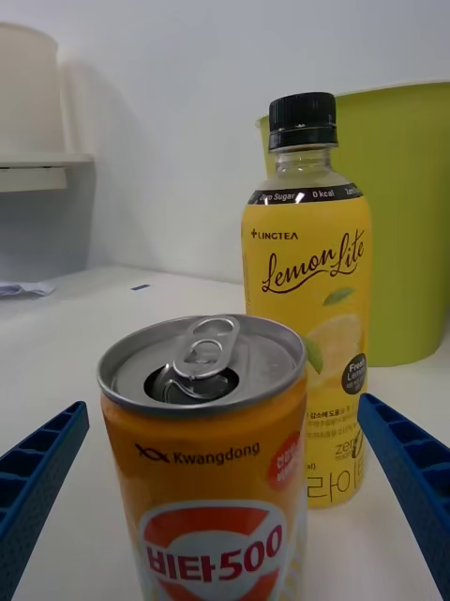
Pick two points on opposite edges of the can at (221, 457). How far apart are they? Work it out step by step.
Real span ≈ 4.5 cm
Edge pixels: (114, 458), (303, 457)
Span in the image = √((303 − 114)² + (458 − 457)²) = 189 px
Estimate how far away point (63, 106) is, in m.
0.853
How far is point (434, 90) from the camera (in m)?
0.247
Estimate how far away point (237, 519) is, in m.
0.077
